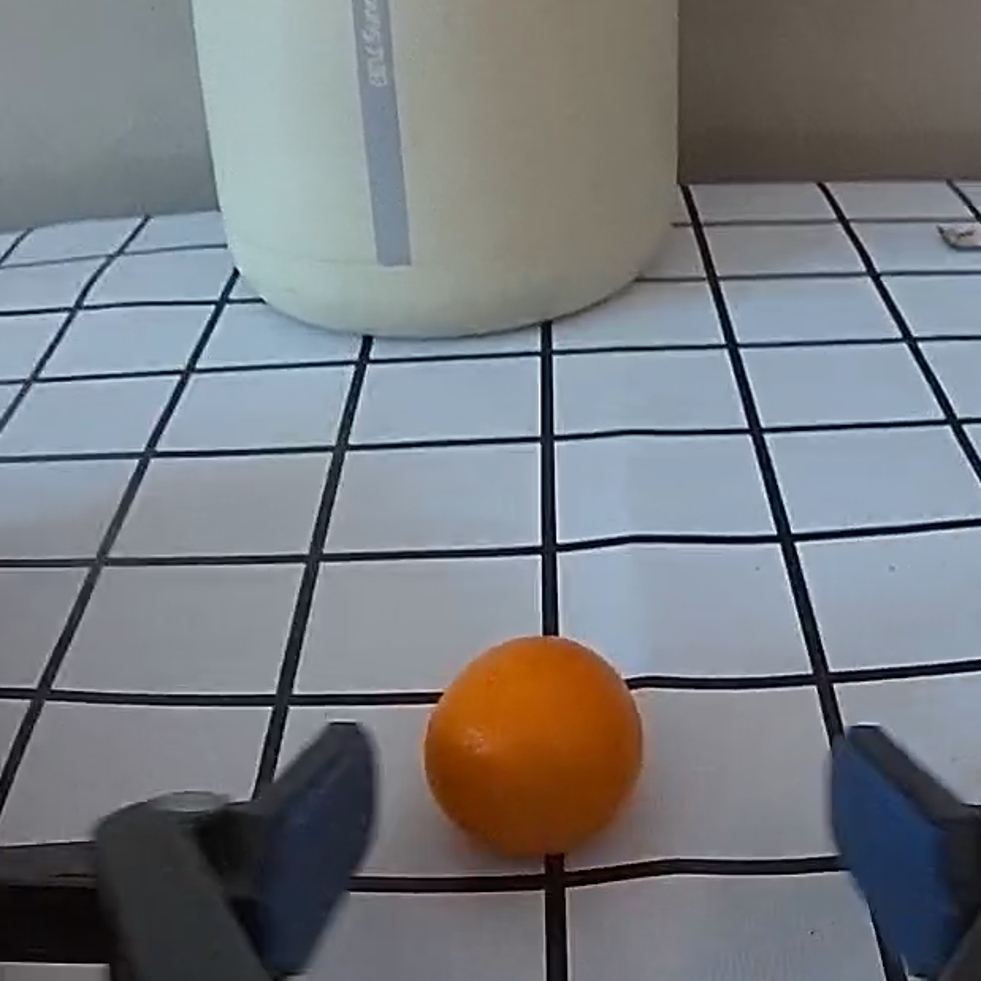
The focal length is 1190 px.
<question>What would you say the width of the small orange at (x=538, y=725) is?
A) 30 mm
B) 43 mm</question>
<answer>A</answer>
